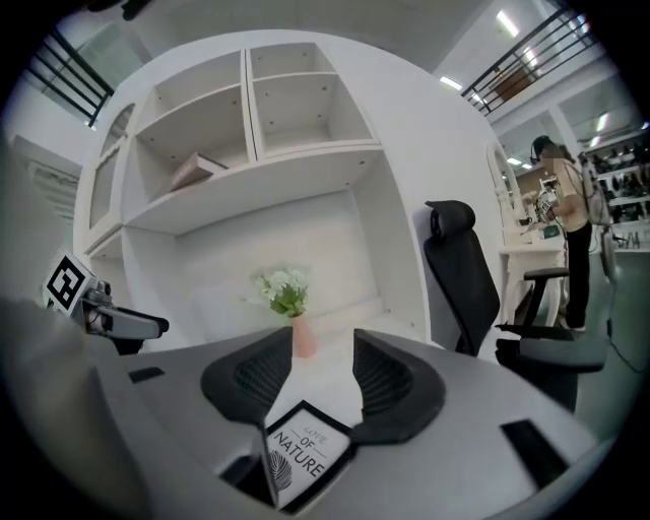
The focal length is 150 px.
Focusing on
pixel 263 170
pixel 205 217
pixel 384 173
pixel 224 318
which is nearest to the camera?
pixel 263 170

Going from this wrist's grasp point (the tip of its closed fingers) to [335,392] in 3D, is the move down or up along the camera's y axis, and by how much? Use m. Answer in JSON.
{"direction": "down", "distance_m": 0.243}

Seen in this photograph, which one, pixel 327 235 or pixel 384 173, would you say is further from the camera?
pixel 327 235

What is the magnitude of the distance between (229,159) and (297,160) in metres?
0.40

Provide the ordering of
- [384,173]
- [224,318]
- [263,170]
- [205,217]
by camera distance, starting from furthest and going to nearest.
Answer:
[224,318]
[205,217]
[384,173]
[263,170]

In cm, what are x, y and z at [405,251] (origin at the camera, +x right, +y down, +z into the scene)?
(20.4, -1.3, 35.6)

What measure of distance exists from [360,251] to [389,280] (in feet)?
0.51

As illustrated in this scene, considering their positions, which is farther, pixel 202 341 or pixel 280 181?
pixel 202 341

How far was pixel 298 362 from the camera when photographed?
390 millimetres

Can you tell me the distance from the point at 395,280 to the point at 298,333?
32.2 centimetres

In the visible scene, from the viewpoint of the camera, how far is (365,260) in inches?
22.20

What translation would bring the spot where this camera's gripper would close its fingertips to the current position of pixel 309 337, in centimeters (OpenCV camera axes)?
(-3.4, 17.8, 30.1)

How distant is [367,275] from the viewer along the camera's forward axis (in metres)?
0.56

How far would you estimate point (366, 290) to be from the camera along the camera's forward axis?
0.56 meters

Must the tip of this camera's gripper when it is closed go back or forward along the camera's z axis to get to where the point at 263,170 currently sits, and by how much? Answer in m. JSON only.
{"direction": "forward", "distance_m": 0.186}

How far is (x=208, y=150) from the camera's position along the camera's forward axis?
1.519 feet

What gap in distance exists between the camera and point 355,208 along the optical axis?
55.7 cm

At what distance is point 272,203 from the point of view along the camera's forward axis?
1.634 ft

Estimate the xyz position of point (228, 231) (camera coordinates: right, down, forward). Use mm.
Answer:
(-343, -92, 496)

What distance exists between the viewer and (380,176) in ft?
1.18

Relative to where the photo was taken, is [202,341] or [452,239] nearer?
[202,341]

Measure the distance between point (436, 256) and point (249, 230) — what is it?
64.5 centimetres

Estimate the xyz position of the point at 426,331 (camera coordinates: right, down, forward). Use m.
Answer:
(0.264, 0.193, 0.330)

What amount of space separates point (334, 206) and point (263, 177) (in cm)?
29.1

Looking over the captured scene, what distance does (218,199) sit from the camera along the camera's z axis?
34.4 centimetres

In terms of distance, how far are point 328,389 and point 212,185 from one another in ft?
1.71

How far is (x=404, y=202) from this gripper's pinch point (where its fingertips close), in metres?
0.33
